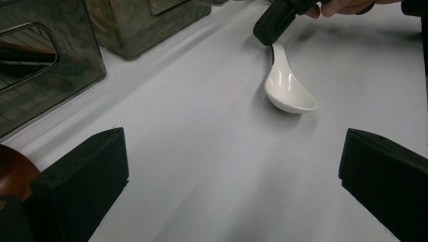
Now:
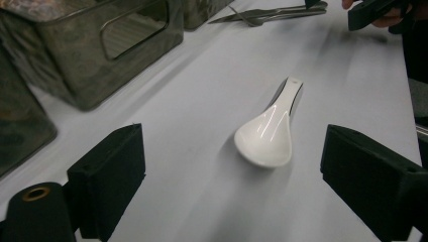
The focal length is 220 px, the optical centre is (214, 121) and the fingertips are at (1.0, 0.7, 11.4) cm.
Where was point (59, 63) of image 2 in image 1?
[114, 11]
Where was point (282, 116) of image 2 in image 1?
[289, 75]
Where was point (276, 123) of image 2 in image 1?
[286, 79]
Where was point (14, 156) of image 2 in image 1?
[75, 85]
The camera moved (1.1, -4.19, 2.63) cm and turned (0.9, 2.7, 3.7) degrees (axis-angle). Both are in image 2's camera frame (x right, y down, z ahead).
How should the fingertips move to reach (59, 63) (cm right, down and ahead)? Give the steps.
In image 1: (114, 11)
Lens distortion: small
With the camera's turn undone = (114, 11) rotated by (-0.9, -2.7, -3.7) degrees = (95, 20)
Shift in y = 20 - 63 = -43 px
Pixels from centre = 20 - 121 = -101 px
Depth = (focal length * move down - pixels from centre * move ahead) / shift = (220 * (-4.19) - (-101) * 2.63) / (-43) = (-921.8 - (-265.63)) / (-43) = -656.17 / (-43) = 15.3 cm
Right of the camera = (x - centre x) * depth / focal length = (59 - 214) * 15.3 / 220 = -10.8 cm
Down from the camera = (y - centre y) * depth / focal length = (63 - 121) * 15.3 / 220 = -4.0 cm
Offset = (right, down, depth) - fingertips = (-10.8, -4.0, 15.3) - (1.0, 0.7, 11.4) = (-11.8, -4.7, 3.9) cm
Between the fingers? no
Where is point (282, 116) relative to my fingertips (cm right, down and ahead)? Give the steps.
In image 1: (289, 75)
Lens distortion: small
With the camera's turn undone = (289, 75) rotated by (-0.9, -2.7, -3.7) degrees = (274, 75)
Shift in y = 75 - 116 = -41 px
Pixels from centre = 75 - 121 = -46 px
Depth = (focal length * move down - pixels from centre * move ahead) / shift = (220 * (-4.19) - (-46) * 2.63) / (-41) = (-921.8 - (-120.98)) / (-41) = -800.82 / (-41) = 19.5 cm
Right of the camera = (x - centre x) * depth / focal length = (282 - 214) * 19.5 / 220 = 6.0 cm
Down from the camera = (y - centre y) * depth / focal length = (116 - 121) * 19.5 / 220 = -0.4 cm
Offset = (right, down, depth) - fingertips = (6.0, -0.4, 19.5) - (1.0, 0.7, 11.4) = (5.0, -1.1, 8.1) cm
Between the fingers? no
